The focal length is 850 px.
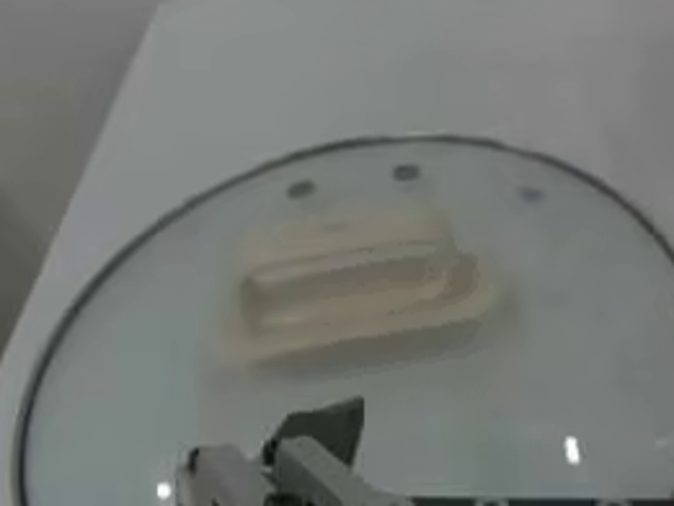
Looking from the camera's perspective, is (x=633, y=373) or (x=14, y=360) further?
(x=14, y=360)

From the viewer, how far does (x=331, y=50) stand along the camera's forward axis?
545 mm

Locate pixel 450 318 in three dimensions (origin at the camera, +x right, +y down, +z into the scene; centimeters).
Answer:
(4.5, 2.5, 32.7)

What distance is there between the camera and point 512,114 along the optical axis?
46.4 cm

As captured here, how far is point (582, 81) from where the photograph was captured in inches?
18.74

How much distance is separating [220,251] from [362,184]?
75mm

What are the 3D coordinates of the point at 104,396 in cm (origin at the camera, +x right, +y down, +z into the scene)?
(-9.0, 5.7, 36.4)

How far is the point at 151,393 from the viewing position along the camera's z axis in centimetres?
35.9

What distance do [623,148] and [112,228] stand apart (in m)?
0.264

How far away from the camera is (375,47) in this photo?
21.23 inches

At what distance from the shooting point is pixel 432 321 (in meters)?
0.328

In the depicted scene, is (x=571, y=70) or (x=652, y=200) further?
(x=571, y=70)

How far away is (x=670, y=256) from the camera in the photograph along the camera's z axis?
0.356 metres

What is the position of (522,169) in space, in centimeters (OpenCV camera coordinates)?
(9.3, -4.2, 41.5)

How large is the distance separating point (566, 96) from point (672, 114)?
0.061m

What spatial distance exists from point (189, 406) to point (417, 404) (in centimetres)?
8.9

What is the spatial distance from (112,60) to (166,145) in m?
0.206

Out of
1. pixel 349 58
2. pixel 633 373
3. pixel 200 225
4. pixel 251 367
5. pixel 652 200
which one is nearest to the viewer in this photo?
pixel 633 373

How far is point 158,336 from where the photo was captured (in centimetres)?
38.1

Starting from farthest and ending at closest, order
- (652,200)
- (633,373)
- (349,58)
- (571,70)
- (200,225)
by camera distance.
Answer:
(349,58) > (571,70) > (200,225) > (652,200) > (633,373)

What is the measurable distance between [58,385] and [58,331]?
3.4 cm

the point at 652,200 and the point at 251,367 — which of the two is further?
the point at 652,200

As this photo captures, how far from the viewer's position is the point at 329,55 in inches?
21.38
